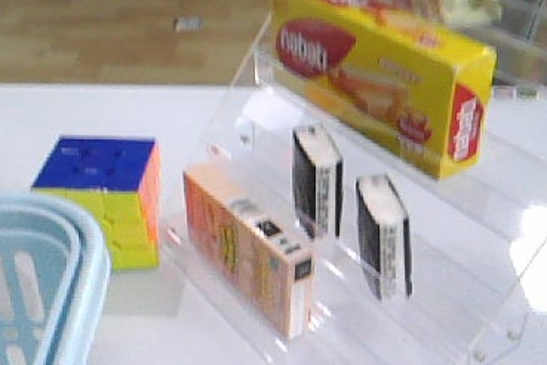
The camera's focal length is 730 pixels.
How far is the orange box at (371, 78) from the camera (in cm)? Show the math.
Physical size ≈ 9.0 cm
Opposite edges: (351, 126), (401, 10)
Size in pixels = √((401 - 351)² + (126 - 10)²) = 126 px
Distance = focal length × physical size / size in pixels = 730 × 9.0 / 126 = 52.1 cm
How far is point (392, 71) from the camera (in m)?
0.491
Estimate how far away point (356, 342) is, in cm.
58.0
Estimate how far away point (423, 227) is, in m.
0.700
